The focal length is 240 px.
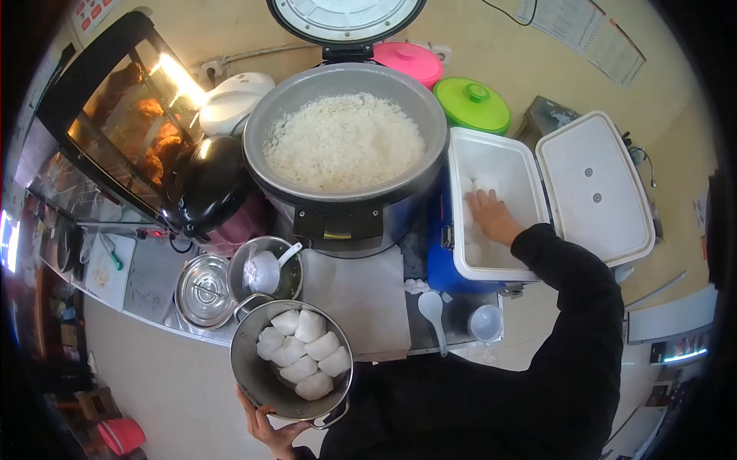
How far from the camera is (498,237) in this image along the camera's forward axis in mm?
441

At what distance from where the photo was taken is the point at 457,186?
1.313ft

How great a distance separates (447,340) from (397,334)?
13.4cm

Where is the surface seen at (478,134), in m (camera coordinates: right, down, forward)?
(0.250, -0.204, 0.443)

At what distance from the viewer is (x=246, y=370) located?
37.9 centimetres

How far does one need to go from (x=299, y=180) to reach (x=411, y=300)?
1.262ft

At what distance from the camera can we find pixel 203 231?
41.4 centimetres

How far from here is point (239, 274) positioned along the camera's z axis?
50.1 cm

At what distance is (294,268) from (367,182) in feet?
0.950

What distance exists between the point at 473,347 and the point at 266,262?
0.552 metres

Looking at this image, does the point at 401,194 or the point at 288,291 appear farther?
the point at 288,291

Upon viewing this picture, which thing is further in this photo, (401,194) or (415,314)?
(415,314)

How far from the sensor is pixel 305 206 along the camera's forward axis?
31.9cm

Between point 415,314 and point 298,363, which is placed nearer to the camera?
point 298,363

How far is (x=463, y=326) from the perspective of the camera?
1.756 feet

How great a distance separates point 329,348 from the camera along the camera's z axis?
1.464ft

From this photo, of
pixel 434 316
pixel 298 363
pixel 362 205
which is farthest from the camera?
pixel 434 316

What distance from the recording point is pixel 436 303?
21.68 inches

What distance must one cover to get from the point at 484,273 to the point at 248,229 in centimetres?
51.8

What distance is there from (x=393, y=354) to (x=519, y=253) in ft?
1.174

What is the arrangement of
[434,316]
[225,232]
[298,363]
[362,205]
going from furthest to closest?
1. [434,316]
2. [225,232]
3. [298,363]
4. [362,205]

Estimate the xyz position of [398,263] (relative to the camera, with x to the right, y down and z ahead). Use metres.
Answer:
(0.089, 0.090, 0.598)

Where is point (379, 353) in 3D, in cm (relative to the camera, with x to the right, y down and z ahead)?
(3.8, 29.6, 50.4)
